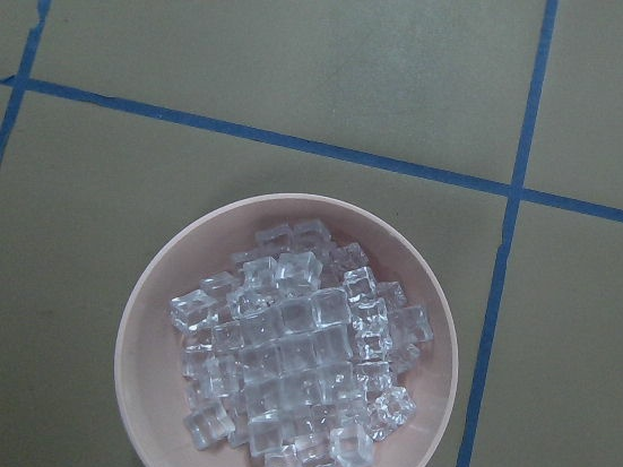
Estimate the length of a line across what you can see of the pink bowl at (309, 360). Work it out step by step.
True size ≈ 20.0 cm
Edge pixels: (117, 399), (453, 332)
Size in pixels = √((453 − 117)² + (399 − 332)²) = 343 px
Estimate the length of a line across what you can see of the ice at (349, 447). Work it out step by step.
True size ≈ 2.8 cm
Edge pixels: (331, 452), (372, 442)
Size in pixels = √((372 − 331)² + (452 − 442)²) = 42 px
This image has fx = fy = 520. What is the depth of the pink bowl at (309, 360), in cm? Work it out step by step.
Distance from the camera = focal length × true size / size in pixels = 520 × 20.0 / 343 = 30.3 cm
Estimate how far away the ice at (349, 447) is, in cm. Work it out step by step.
Distance from the camera = focal length × true size / size in pixels = 520 × 2.8 / 42 = 34.7 cm
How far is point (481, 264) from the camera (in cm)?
41.6
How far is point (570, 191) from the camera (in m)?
0.42
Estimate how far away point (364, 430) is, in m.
0.35
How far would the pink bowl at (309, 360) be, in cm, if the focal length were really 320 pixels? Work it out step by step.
Distance from the camera = focal length × true size / size in pixels = 320 × 20.0 / 343 = 18.7 cm
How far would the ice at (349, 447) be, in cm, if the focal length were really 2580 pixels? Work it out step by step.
Distance from the camera = focal length × true size / size in pixels = 2580 × 2.8 / 42 = 172.0 cm
